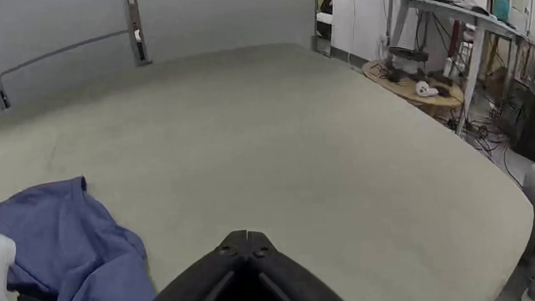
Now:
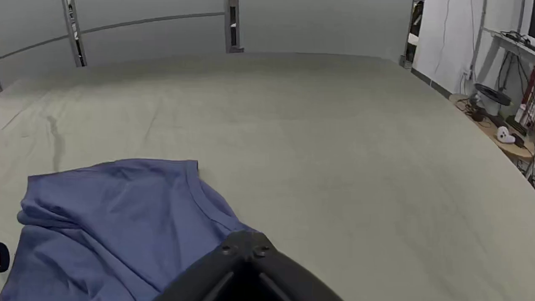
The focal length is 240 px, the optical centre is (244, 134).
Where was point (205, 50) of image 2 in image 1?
[116, 70]
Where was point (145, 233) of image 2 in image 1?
[46, 246]
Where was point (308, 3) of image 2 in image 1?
[207, 4]
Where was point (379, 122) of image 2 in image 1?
[263, 105]
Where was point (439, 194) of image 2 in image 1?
[324, 164]
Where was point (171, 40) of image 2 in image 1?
[83, 66]
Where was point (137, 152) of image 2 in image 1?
[40, 180]
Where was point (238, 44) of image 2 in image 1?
[146, 58]
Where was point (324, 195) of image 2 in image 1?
[192, 187]
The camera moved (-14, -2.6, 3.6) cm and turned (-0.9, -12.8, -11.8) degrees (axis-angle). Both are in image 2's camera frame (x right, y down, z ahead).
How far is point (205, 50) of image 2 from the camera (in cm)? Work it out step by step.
In image 1: (116, 70)
Lens distortion: too large to triangulate
Estimated depth ≈ 137.5 cm
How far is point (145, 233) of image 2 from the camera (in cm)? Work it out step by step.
In image 1: (46, 246)
Lens distortion: too large to triangulate
Estimated depth ≈ 30.1 cm
